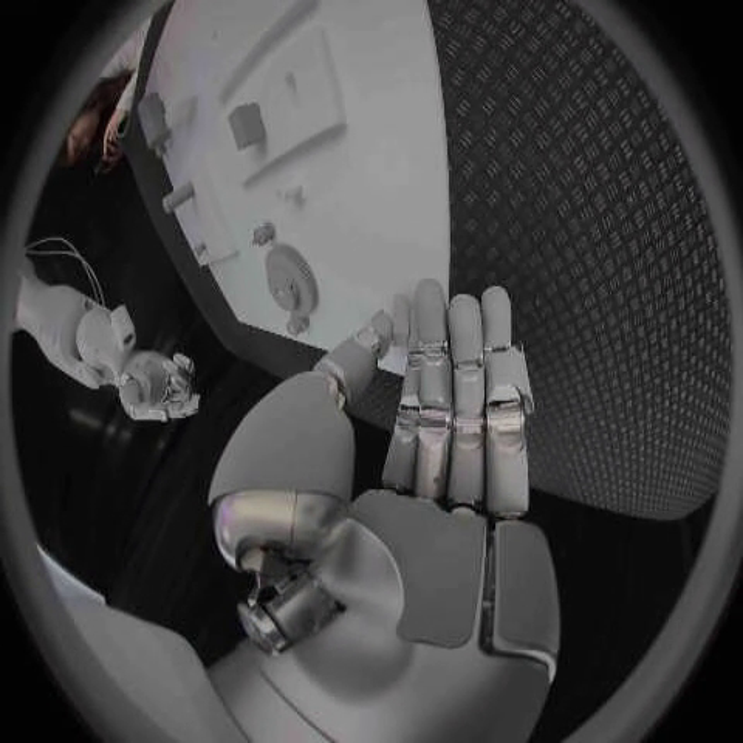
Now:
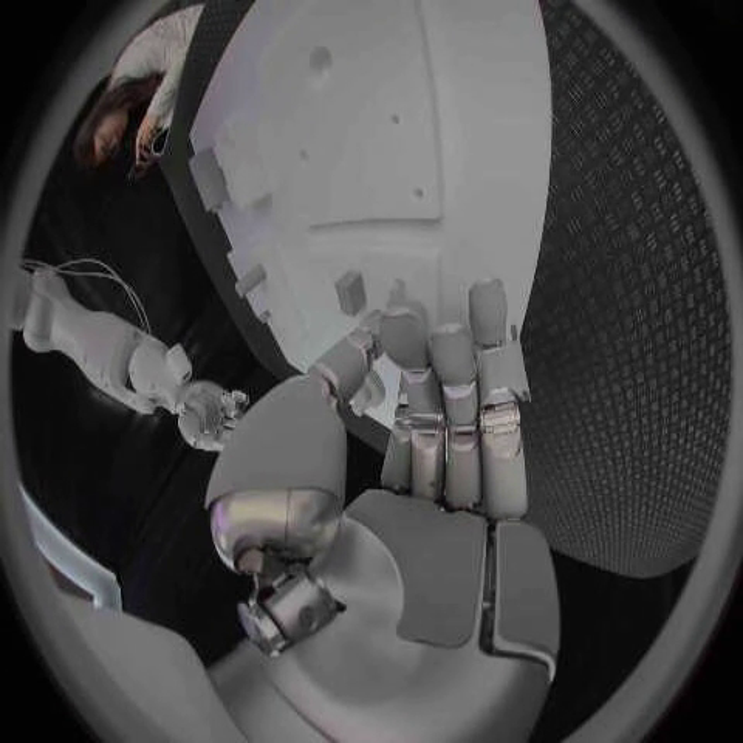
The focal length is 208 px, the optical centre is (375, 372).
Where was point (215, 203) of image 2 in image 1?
[156, 138]
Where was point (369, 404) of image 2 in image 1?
[301, 311]
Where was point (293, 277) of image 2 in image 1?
[217, 179]
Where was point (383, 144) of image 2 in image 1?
out of view
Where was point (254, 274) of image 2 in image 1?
[183, 191]
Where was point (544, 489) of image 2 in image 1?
[555, 385]
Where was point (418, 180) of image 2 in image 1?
out of view
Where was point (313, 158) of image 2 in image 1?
out of view
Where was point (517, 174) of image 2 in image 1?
out of view
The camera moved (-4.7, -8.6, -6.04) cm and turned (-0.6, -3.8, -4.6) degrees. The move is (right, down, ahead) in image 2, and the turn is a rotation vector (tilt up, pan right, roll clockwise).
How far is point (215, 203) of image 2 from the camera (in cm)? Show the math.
In image 1: (156, 138)
Lens distortion: too large to triangulate
Depth ≈ 17.0 cm
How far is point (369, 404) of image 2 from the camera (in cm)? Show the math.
In image 1: (301, 311)
Lens distortion: too large to triangulate
Depth ≈ 25.5 cm
